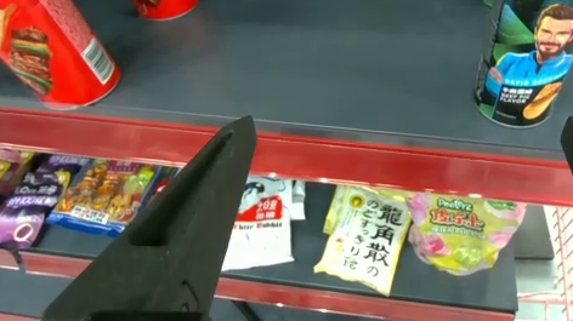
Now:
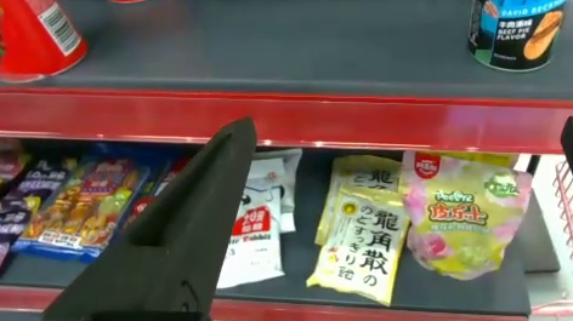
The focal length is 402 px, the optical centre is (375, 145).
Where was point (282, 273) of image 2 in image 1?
[291, 258]
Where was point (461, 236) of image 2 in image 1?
[459, 239]
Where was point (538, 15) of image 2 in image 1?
[538, 86]
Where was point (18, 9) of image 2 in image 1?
[64, 49]
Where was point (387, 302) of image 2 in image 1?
[387, 292]
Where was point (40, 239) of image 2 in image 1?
[72, 213]
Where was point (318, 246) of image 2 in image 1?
[326, 235]
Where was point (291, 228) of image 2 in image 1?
[302, 217]
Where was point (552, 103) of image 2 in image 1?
[546, 162]
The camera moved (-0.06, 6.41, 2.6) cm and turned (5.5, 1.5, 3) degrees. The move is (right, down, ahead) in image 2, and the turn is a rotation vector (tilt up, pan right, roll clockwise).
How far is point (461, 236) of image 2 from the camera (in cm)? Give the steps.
Same point in image 1: (459, 239)
Lens distortion: small
Without the rotation = (459, 239) rotated by (-5.5, -1.5, -3) degrees = (456, 276)
Disparity in y = 276 - 236 = 40 px
Pixels from centre = 276 - 145 = 131 px
Depth = (focal length · move down - pixels from centre · move ahead) / disparity = (402 · 6.41 - 131 · 2.6) / 40 = (2576.82 - 340.6) / 40 = 2236.22 / 40 = 55.9 cm
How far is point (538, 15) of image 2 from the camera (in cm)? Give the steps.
Same point in image 1: (538, 86)
Lens distortion: small
Without the rotation = (538, 86) rotated by (-5.5, -1.5, -3) degrees = (522, 117)
Disparity in y = 117 - 15 = 102 px
Pixels from centre = 117 - 145 = -28 px
Depth = (focal length · move down - pixels from centre · move ahead) / disparity = (402 · 6.41 - (-28) · 2.6) / 102 = (2576.82 - (-72.8)) / 102 = 2649.62 / 102 = 26.0 cm
